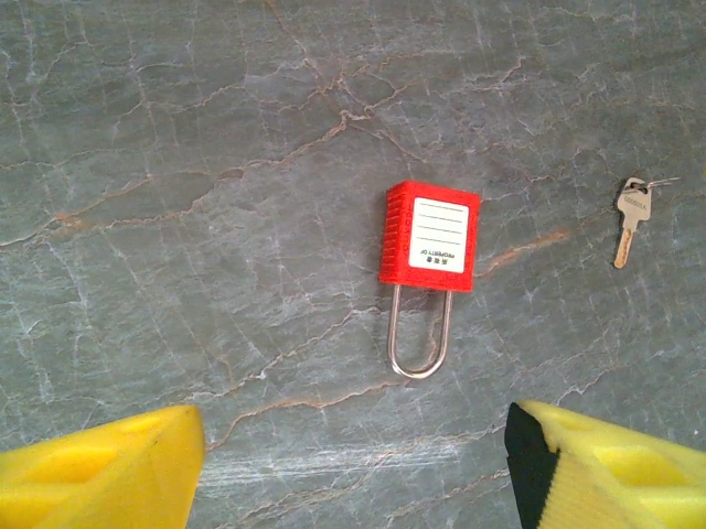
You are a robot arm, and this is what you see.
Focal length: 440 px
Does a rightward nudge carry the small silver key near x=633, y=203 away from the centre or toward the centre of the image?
away from the centre
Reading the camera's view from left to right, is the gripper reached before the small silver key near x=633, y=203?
yes
